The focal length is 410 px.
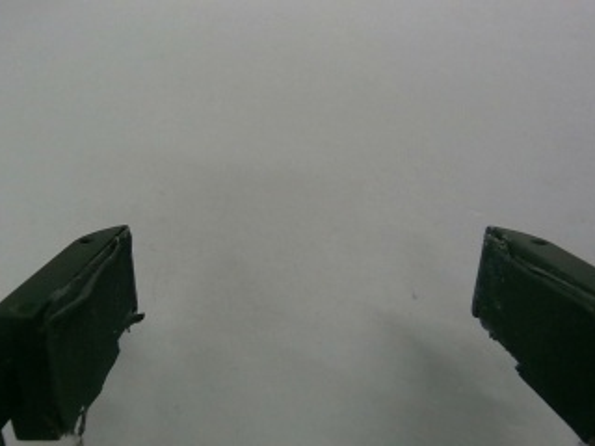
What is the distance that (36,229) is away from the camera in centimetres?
13.7

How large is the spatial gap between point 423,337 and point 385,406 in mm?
25

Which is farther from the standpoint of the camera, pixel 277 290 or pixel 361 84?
pixel 361 84

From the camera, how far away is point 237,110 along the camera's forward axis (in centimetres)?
18.2

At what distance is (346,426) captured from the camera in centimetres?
11.4

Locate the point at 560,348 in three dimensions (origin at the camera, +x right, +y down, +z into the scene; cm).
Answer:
(4.6, 2.2, 7.4)

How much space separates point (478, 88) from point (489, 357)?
0.438 feet

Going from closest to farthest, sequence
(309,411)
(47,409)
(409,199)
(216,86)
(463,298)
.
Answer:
(47,409) < (309,411) < (463,298) < (409,199) < (216,86)

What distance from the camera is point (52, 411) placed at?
62 mm

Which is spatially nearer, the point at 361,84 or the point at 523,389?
the point at 523,389

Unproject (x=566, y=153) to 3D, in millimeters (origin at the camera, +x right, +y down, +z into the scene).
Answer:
(116, -30, 182)

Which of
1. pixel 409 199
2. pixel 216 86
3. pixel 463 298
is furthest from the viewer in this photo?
pixel 216 86

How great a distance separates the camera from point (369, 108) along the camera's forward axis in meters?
0.190

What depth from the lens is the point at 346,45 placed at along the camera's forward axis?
0.216m

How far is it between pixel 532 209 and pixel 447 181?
0.033m

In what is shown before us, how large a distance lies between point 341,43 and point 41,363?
0.206m

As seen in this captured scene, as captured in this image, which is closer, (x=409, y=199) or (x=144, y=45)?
(x=409, y=199)

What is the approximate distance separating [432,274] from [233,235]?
7.1 centimetres

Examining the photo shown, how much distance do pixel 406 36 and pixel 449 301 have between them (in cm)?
15.5

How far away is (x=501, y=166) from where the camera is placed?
0.576 ft

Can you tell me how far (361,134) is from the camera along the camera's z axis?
7.08 inches

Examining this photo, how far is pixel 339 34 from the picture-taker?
22.2 cm

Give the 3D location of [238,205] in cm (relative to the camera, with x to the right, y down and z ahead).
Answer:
(-2.2, -0.7, 15.3)
